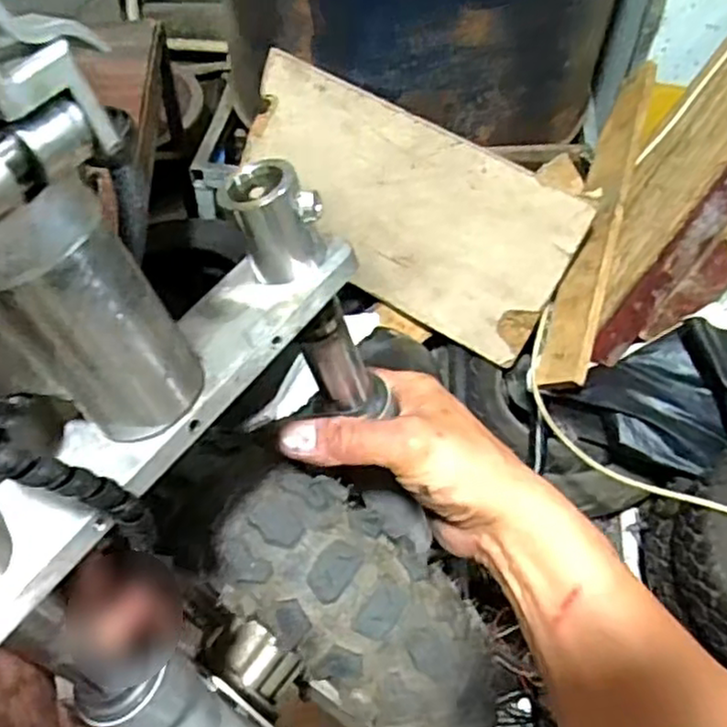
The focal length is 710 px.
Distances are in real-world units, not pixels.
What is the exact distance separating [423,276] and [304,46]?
320 mm

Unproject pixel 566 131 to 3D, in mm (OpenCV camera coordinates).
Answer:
(298, -341, 1044)

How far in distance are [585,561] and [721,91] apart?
687mm

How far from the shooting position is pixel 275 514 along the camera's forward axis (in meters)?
0.353

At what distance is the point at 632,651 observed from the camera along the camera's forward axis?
309 mm

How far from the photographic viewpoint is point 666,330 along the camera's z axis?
2.714ft

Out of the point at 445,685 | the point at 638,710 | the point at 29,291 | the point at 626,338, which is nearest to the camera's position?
the point at 29,291

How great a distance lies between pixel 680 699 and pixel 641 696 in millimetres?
15

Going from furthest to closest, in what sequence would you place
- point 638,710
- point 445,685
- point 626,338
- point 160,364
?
1. point 626,338
2. point 445,685
3. point 638,710
4. point 160,364

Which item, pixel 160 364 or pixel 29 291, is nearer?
pixel 29 291

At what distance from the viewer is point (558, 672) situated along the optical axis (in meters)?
0.326

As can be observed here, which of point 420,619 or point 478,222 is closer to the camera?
point 420,619

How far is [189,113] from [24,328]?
3.979ft

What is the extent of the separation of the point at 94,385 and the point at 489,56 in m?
0.751

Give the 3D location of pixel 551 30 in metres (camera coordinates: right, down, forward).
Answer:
(0.232, -0.410, 0.875)

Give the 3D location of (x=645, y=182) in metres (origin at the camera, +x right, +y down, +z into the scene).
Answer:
(0.342, -0.219, 0.862)

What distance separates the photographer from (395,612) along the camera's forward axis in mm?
343

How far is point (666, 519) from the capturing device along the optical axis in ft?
2.456

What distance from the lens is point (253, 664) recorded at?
41.9 cm

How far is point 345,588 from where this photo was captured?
0.339 metres

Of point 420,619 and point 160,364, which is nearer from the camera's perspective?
point 160,364

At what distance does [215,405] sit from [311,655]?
5.49 inches

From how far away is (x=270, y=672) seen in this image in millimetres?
420
